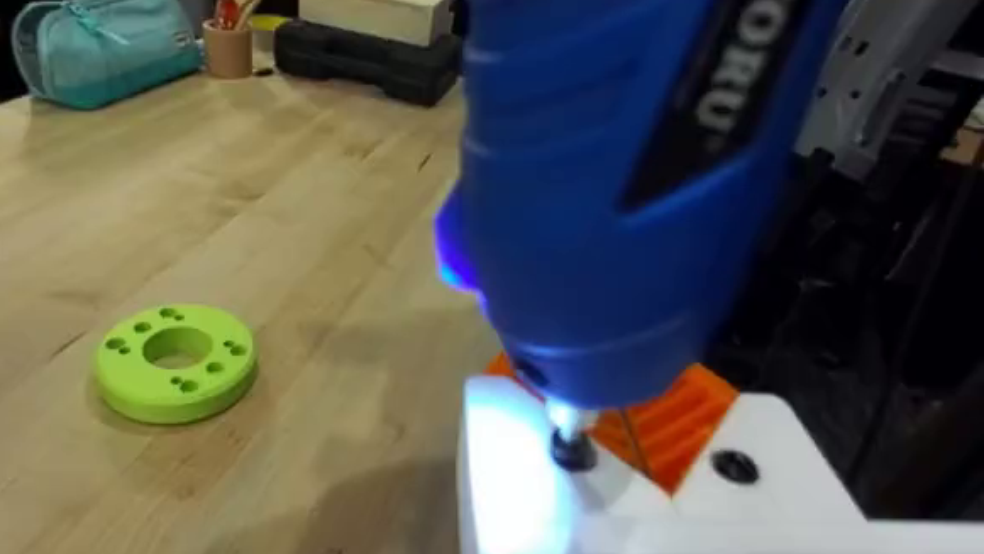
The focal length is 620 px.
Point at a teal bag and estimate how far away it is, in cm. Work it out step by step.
Pixel: (105, 49)
Opposite edges: (17, 63), (194, 34)
Span in the image = sqrt((194 - 17)^2 + (63 - 34)^2) = 179 px
True span: about 19.9 cm
Distance from the camera = focal length * true span / span in the image = 620 * 19.9 / 179 = 68.9 cm
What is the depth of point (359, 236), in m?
0.526
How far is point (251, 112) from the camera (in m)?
0.702
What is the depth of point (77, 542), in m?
0.277
